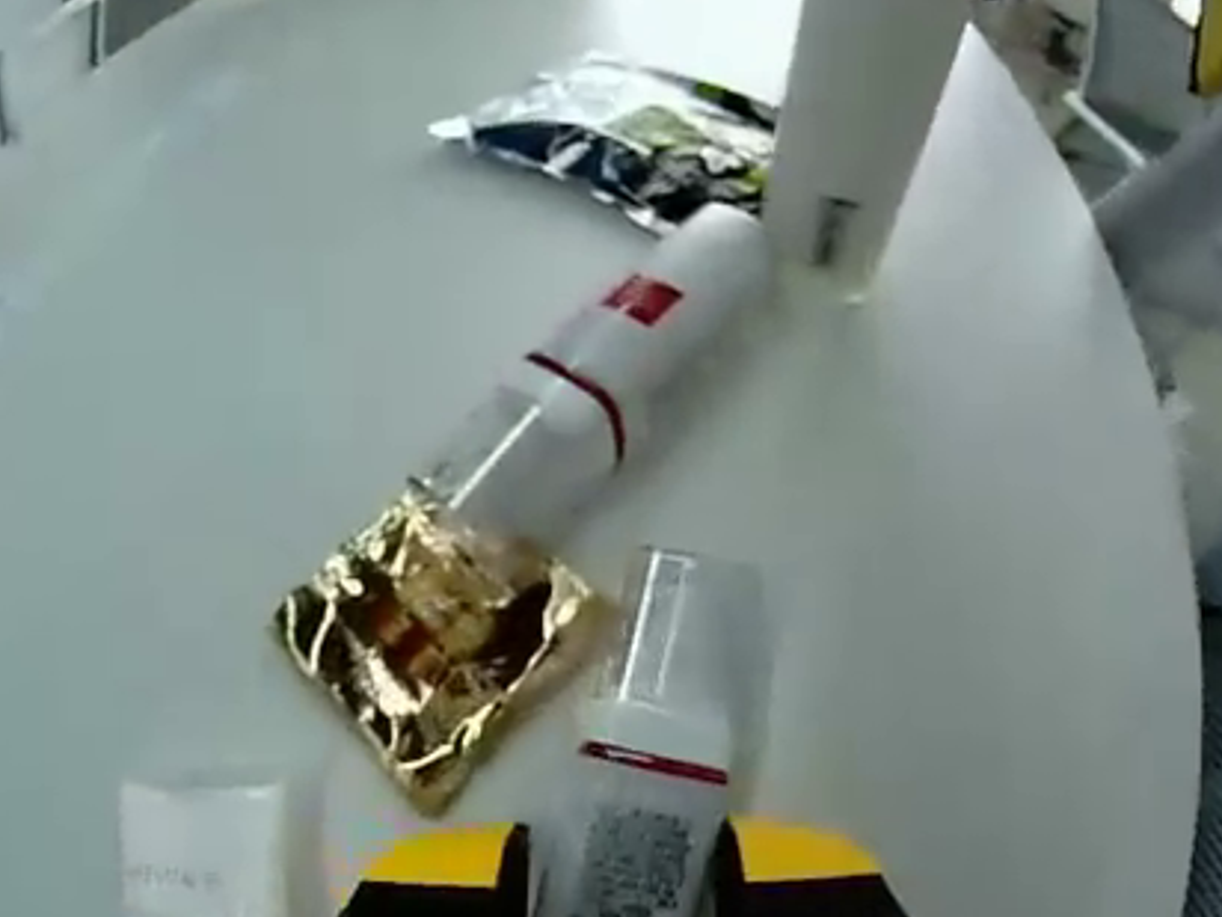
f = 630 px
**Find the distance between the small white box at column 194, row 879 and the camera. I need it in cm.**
Roughly 10.5 cm.

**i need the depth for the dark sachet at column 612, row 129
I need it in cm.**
Around 21.7 cm.

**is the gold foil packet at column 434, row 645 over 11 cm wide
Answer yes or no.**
No

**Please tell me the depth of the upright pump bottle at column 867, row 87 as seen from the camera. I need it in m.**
Maybe 0.107 m.

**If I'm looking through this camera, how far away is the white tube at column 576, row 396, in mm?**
132 mm.

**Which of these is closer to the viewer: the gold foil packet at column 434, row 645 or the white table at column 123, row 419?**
The gold foil packet, by the look of it.

